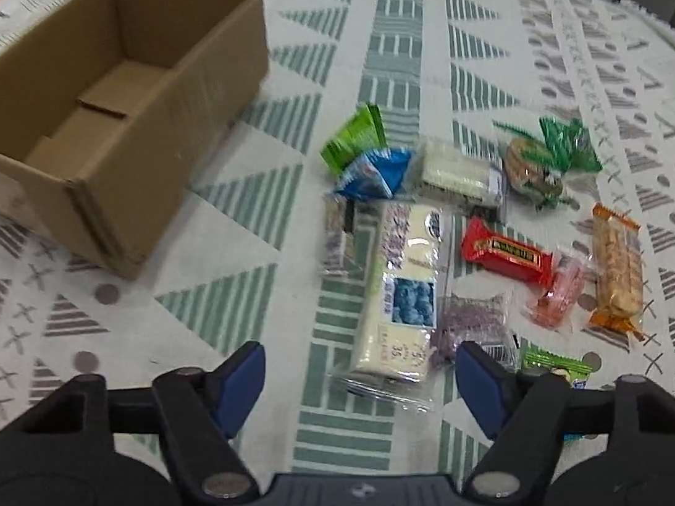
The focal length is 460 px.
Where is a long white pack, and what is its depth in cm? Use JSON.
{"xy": [401, 290], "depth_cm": 25.8}
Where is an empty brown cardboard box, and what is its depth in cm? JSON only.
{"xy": [100, 105], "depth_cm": 31.9}
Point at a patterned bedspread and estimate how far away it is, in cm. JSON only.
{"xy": [645, 87], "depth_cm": 46.4}
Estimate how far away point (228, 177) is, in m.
0.314
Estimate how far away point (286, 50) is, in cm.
39.9
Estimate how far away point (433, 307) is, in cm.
25.9
